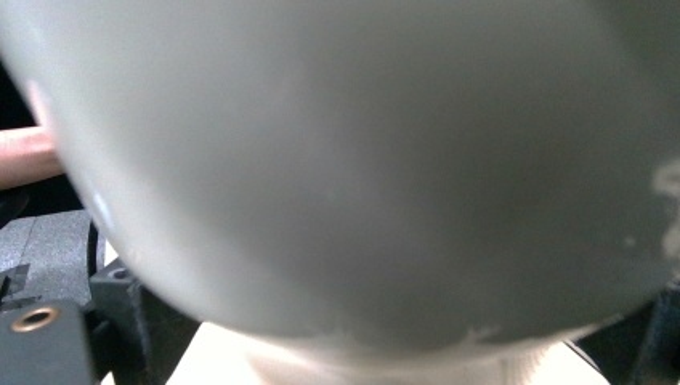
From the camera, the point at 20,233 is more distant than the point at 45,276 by 18 centimeters.
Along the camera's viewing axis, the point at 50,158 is 33 centimeters out.
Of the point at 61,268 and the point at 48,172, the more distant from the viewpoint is the point at 61,268.
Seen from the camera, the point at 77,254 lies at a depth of 122 centimeters.
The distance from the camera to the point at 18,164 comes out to 32 centimeters.
